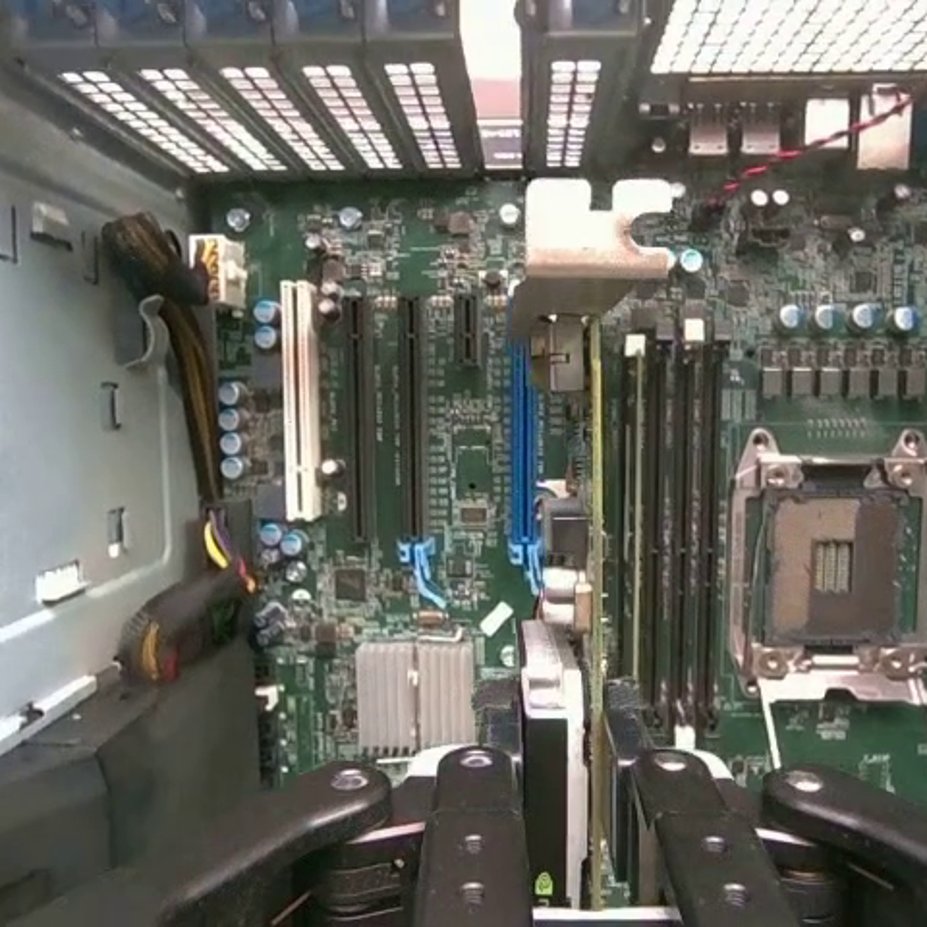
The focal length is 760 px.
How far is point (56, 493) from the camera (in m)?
0.202
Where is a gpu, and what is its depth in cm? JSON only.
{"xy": [559, 717], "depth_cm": 12.8}
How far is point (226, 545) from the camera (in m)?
0.254
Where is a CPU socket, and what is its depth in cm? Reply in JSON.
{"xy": [835, 561], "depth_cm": 28.4}
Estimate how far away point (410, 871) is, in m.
0.095
